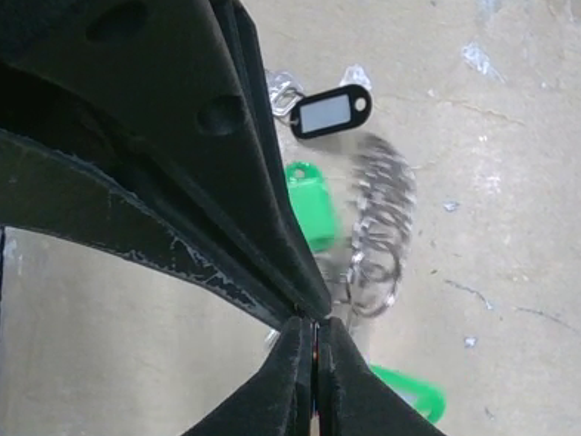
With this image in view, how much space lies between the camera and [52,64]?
0.075 meters

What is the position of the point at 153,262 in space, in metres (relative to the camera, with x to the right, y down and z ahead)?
(-0.027, 0.009, 0.128)

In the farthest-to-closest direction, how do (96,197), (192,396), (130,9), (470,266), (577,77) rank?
(577,77) → (470,266) → (192,396) → (96,197) → (130,9)

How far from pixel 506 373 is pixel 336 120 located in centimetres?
15.2

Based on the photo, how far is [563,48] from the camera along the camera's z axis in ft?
1.179

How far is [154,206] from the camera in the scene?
4.62 inches

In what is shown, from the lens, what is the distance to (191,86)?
9.5 centimetres

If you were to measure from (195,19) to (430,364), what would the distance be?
260 mm

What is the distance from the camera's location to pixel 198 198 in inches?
4.72

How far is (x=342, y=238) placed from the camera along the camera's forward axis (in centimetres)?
32.6

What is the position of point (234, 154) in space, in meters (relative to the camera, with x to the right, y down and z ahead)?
(-0.010, -0.011, 0.113)

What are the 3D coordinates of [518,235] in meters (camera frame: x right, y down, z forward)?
(0.119, 0.009, 0.329)

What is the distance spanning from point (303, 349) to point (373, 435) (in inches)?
1.58

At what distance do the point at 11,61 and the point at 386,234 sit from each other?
0.887 ft

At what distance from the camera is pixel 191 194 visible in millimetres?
119

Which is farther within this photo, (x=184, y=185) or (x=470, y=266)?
(x=470, y=266)

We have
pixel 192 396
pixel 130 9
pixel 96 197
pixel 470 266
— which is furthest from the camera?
pixel 470 266

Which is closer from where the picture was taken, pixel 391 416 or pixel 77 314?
pixel 391 416

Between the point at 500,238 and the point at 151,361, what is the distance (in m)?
0.186

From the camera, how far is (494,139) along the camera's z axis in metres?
0.343

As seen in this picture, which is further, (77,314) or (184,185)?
(77,314)

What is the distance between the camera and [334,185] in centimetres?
33.4

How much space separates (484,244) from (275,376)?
24.7 cm
